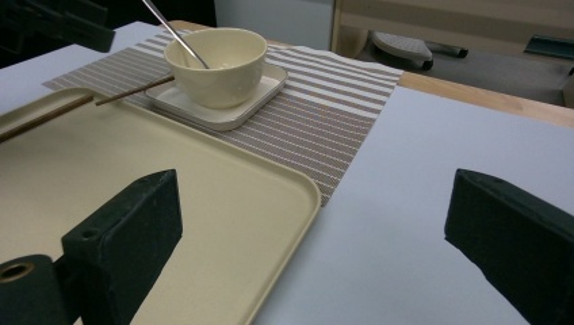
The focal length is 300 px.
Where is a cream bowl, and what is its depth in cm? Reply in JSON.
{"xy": [219, 85], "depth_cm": 32.5}
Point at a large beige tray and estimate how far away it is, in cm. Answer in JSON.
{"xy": [75, 159], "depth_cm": 30.1}
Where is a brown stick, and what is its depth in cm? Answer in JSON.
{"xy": [84, 99], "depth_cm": 37.5}
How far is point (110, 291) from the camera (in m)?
0.058
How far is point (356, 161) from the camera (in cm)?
30.4
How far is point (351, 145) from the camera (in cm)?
32.2
